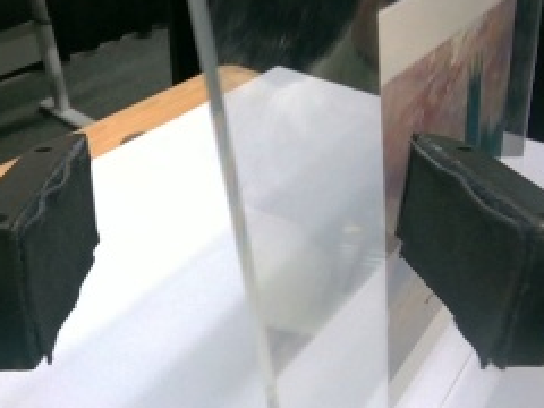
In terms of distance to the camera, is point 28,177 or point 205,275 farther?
point 205,275

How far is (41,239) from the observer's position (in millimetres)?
78

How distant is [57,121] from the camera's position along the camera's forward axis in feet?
6.362

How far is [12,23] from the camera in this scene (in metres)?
1.885

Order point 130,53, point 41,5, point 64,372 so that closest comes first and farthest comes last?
1. point 64,372
2. point 41,5
3. point 130,53

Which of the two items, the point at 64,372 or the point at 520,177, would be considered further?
the point at 64,372

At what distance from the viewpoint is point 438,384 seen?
32.2 centimetres

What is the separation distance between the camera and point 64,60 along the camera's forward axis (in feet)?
7.962

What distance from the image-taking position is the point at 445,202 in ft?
0.323

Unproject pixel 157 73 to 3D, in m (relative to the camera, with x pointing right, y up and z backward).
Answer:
(-0.568, 0.644, -2.362)

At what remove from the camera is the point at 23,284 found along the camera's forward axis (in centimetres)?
7.3

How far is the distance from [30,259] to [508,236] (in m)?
0.075

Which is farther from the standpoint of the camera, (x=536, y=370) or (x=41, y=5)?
(x=41, y=5)

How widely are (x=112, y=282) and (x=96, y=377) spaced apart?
0.083 meters

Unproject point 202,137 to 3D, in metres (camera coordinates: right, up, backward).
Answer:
(-0.080, 0.076, -0.555)

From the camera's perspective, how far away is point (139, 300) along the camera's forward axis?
1.184ft

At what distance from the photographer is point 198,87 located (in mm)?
709

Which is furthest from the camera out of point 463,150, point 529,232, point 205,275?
point 205,275

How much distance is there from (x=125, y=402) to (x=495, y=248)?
0.271 m

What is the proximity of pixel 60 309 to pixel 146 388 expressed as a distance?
0.796ft

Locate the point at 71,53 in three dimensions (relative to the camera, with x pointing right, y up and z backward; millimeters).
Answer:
(-1048, 788, -2440)

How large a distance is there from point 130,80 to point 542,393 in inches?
88.67
